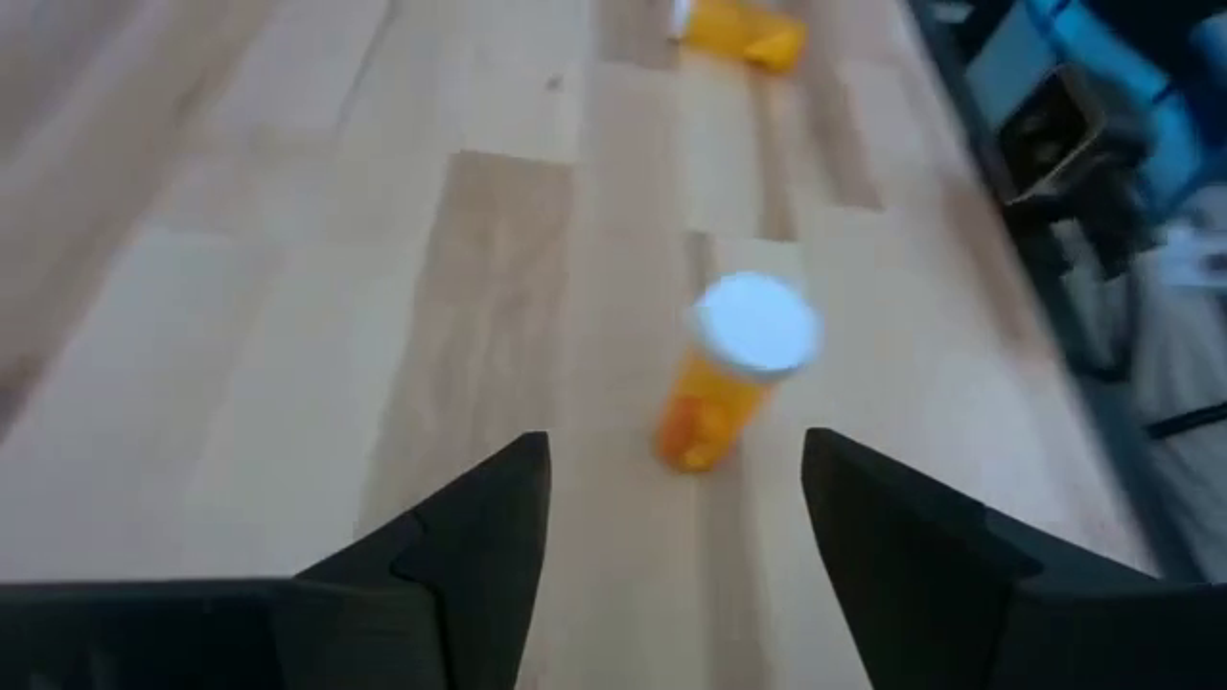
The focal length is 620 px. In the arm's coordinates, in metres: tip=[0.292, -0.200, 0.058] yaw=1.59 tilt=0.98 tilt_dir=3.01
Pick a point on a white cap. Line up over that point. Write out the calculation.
White cap: at (756, 322)
Spot straight below the gripper: (605, 564)
Gap right in the image: about 0.020 m
Gap up in the image: about 0.036 m
Image right, in the arm's axes = (cos(yaw), sin(yaw)) = (cos(1.59), sin(1.59)) = (-0.019, 1.000)
Image up, in the arm's axes = (-sin(yaw), cos(yaw)) = (-1.000, -0.019)
Move = gap right * image right + gap up * image up = 0.020 * (-0.019, 1.000) + 0.036 * (-1.000, -0.019) = (-0.036, 0.019) m
New position = tip + move = (0.292, -0.200) + (-0.036, 0.019) = (0.256, -0.181) m
Distance to move = sqrt((-0.036)^2 + 0.019^2) = 0.041 m
Lined up to begin with (within 0.02 m)? 0.041 >= 0.02, so no
